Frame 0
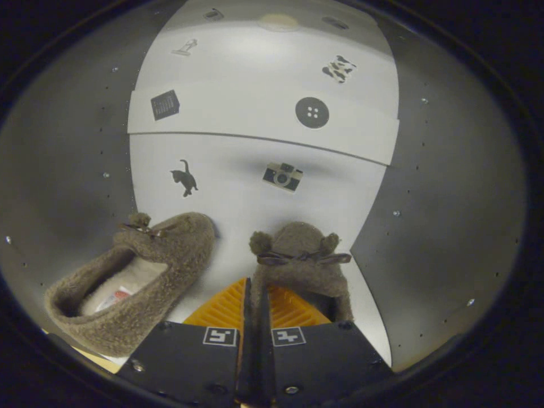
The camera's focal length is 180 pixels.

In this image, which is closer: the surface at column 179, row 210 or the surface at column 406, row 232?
The surface at column 406, row 232
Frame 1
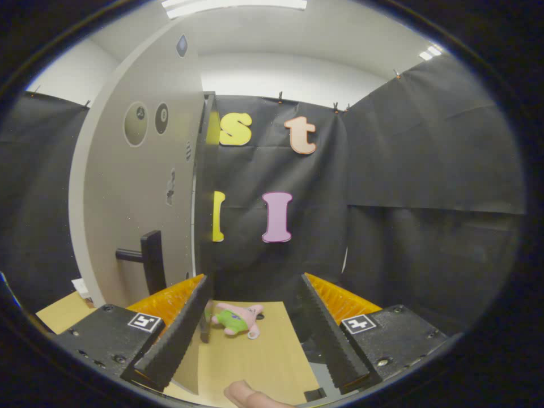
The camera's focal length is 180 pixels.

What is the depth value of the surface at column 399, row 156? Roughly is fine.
61cm
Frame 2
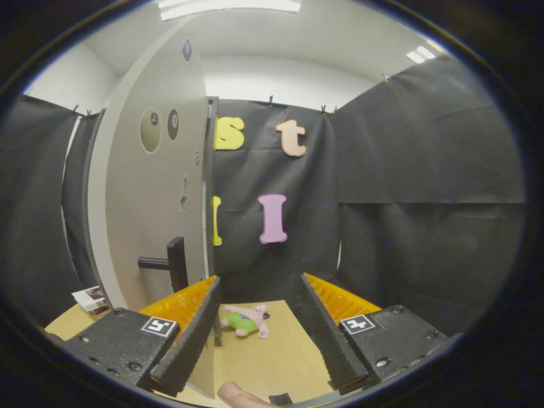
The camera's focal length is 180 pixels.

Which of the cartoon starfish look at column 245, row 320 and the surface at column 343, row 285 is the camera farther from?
The surface at column 343, row 285
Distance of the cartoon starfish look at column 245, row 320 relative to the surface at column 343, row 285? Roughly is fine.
70cm
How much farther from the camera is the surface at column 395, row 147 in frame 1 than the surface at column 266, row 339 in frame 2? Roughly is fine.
13cm
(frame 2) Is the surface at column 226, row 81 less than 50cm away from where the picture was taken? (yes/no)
No
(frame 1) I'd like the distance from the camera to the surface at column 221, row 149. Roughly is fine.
91cm
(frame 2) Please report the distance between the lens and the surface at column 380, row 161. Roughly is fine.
74cm
